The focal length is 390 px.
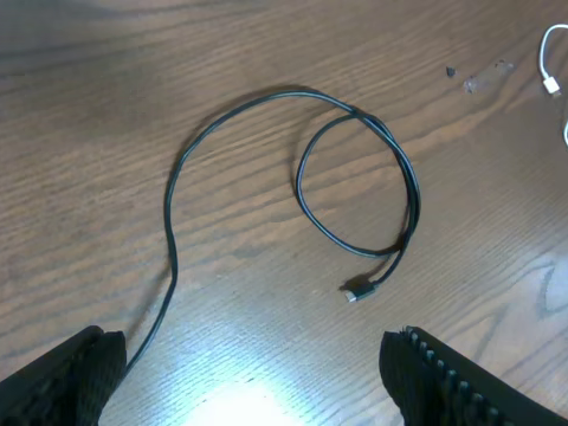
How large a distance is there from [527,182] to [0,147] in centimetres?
51.2

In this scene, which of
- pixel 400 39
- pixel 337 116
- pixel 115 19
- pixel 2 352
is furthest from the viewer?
pixel 400 39

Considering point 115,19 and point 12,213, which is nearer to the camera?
point 12,213

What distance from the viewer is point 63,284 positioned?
264 mm

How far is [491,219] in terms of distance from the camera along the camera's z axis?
426 mm

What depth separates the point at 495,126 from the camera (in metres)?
0.44

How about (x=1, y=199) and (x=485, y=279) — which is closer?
(x=1, y=199)

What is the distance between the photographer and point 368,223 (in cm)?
36.6

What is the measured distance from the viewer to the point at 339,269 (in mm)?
351

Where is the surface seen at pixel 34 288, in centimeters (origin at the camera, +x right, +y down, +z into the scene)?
(-17.6, 5.3, 25.7)

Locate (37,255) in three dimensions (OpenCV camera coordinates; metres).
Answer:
(-0.175, 0.030, 0.259)

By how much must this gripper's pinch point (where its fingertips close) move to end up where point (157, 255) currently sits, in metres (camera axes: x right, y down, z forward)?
(-0.090, -0.001, 0.196)

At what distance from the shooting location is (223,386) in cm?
30.2

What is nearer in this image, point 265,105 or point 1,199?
point 1,199

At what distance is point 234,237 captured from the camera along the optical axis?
0.32 m

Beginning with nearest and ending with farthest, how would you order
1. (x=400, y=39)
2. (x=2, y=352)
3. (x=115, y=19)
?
1. (x=2, y=352)
2. (x=115, y=19)
3. (x=400, y=39)

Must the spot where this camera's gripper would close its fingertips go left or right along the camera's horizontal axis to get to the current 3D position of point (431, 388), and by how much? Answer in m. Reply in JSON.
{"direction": "right", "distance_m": 0.039}

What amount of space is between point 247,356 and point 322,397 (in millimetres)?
78

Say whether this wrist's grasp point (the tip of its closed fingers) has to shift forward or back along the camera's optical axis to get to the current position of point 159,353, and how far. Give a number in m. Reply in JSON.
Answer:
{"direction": "forward", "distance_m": 0.191}

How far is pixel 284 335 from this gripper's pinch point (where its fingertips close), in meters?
0.24

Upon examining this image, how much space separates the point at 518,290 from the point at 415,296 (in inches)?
5.40

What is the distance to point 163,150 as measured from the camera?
0.30m

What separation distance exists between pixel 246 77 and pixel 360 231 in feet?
0.56

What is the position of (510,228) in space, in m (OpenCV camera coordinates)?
(0.245, 0.017, 0.435)

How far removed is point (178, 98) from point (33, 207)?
5.38 inches

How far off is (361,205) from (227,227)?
13.0 cm

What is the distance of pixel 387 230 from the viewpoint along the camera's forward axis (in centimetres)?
37.4
